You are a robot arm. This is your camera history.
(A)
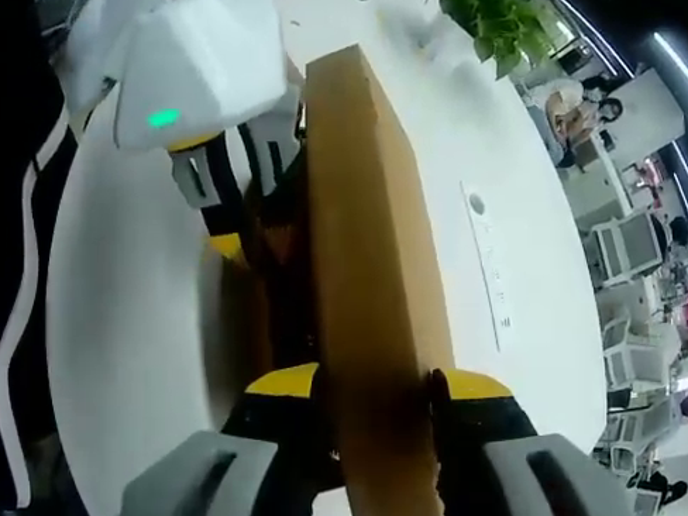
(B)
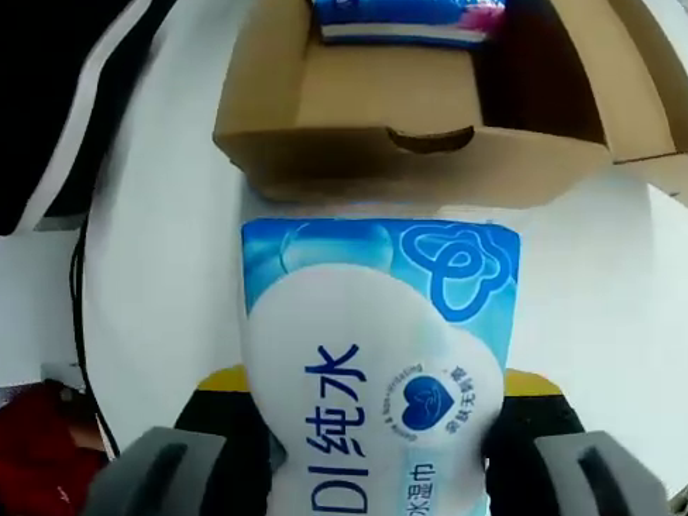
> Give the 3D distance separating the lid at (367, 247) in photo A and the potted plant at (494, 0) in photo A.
About 687 millimetres
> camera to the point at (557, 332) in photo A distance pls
About 511 millimetres
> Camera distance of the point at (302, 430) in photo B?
About 73 millimetres
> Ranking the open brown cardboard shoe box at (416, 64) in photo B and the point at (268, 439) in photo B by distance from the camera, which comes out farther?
The open brown cardboard shoe box at (416, 64) in photo B
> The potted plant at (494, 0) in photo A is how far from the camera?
About 396 millimetres
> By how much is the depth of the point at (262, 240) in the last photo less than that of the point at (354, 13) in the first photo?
450 millimetres
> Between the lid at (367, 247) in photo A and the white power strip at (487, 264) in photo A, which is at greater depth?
The white power strip
